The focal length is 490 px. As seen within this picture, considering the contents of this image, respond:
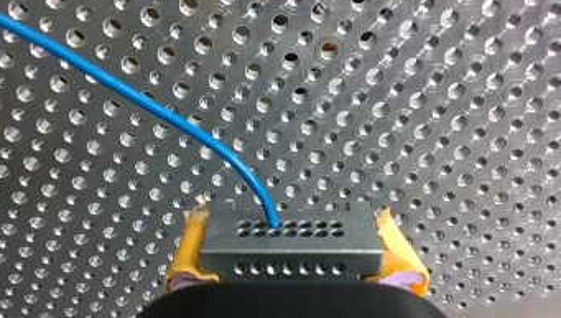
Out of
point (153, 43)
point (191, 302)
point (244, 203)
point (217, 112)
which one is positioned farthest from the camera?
point (244, 203)

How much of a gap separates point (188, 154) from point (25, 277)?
155 mm

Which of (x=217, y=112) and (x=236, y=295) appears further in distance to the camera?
(x=217, y=112)

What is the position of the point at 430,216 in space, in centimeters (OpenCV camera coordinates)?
(9.4, 3.6, 31.3)

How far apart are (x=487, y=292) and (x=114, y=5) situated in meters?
0.301

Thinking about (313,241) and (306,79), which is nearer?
(313,241)

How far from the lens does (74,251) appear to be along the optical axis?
329mm

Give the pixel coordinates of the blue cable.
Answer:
(134, 94)

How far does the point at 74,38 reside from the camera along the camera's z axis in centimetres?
25.3

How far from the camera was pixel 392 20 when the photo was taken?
0.804ft

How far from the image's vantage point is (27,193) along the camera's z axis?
0.300 meters

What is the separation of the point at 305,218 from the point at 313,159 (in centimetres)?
16.8

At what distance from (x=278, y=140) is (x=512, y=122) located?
0.433ft

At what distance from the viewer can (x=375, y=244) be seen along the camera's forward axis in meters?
0.111

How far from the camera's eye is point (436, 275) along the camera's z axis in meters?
0.340

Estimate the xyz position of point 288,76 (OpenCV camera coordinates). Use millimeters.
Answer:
(4, -43, 260)

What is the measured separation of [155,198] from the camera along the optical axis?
30.4cm

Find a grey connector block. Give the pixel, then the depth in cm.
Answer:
(292, 241), 11.4 cm

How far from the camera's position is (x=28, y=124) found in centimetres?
27.5
